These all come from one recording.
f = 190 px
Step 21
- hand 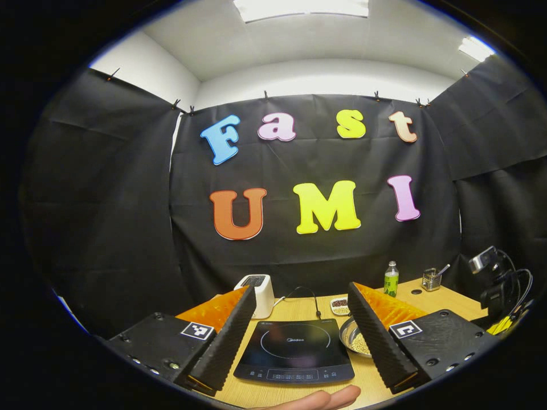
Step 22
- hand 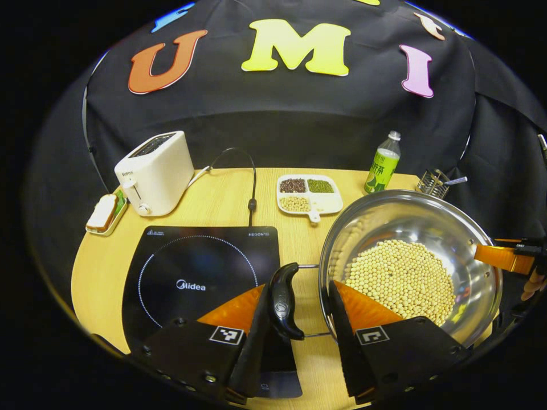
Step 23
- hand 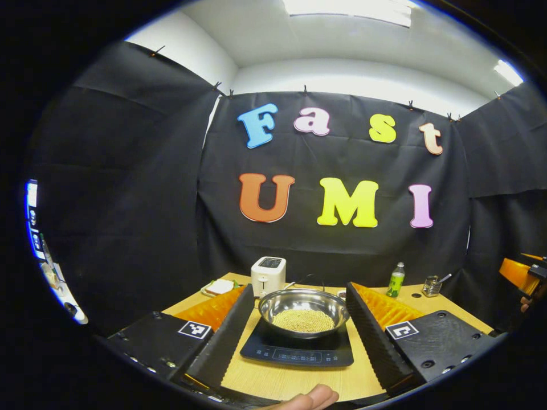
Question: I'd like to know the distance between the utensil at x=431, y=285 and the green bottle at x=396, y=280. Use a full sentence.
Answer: The estimated distance from the green bottle at x=396, y=280 to the utensil at x=431, y=285 is 21.2 centimeters.

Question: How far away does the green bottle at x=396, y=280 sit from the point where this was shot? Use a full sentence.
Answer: The z-distance from the camera to the green bottle at x=396, y=280 is 56.8 centimeters.

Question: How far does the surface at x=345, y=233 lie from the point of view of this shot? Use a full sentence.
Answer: Along the camera's viewing axis, the surface at x=345, y=233 is 90.5 centimeters out.

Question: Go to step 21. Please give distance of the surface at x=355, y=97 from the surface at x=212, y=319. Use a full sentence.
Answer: The segment joining the surface at x=355, y=97 and the surface at x=212, y=319 has a length of 140.3 centimeters.

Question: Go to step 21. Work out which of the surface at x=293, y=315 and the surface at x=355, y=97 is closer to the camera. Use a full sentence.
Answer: Comparing the surface at x=293, y=315 with the surface at x=355, y=97, the nearer to the camera is the surface at x=293, y=315.

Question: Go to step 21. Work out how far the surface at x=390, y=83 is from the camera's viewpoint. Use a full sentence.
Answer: The depth of the surface at x=390, y=83 is 96.5 centimeters.

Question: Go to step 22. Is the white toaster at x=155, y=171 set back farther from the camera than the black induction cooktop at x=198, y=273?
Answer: yes

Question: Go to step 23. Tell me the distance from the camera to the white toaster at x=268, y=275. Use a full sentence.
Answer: The white toaster at x=268, y=275 has a depth from the camera of 64.0 centimeters.

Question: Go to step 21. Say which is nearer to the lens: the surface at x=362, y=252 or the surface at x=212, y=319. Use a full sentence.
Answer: Of the surface at x=212, y=319 and the surface at x=362, y=252, the one nearer the lens is the surface at x=212, y=319.

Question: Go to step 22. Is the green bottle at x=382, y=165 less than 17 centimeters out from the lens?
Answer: no

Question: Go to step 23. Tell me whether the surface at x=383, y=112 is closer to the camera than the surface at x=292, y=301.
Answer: no

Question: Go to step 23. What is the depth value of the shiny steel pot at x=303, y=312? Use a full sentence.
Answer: The shiny steel pot at x=303, y=312 sits 47.4 centimeters from the camera.

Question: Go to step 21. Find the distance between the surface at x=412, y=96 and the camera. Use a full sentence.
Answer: In camera coordinates, the surface at x=412, y=96 has a depth of 92.3 centimeters.

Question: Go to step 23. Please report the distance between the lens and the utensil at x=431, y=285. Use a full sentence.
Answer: The utensil at x=431, y=285 lies at roughly 51.1 centimeters from the camera.

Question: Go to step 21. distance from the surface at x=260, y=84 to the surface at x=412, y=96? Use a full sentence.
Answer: The segment joining the surface at x=260, y=84 and the surface at x=412, y=96 has a length of 126.8 centimeters.

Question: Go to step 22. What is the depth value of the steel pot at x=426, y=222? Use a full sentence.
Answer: The photo places the steel pot at x=426, y=222 at a depth of 18.8 centimeters.

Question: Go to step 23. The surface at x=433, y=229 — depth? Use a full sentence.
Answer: The depth at the surface at x=433, y=229 is 74.7 centimeters.

